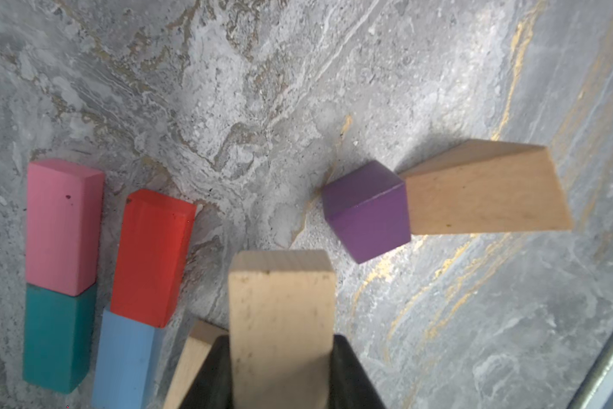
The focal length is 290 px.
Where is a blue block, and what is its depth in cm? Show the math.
Location: (124, 365)
Endpoints: (96, 359), (153, 372)
Size in the image = √((153 - 96)² + (372 - 359)²) = 58 px
Real size ≈ 3.1 cm
Depth = focal length × real size / size in the image = 290 × 3.1 / 58 = 15.5 cm
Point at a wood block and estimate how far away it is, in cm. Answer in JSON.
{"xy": [282, 298], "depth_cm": 7.9}
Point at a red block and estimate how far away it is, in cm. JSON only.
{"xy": [151, 258], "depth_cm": 13.7}
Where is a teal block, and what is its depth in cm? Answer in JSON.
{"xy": [55, 338], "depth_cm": 15.4}
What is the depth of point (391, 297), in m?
0.148
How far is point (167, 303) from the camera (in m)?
0.142
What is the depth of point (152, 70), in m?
0.133
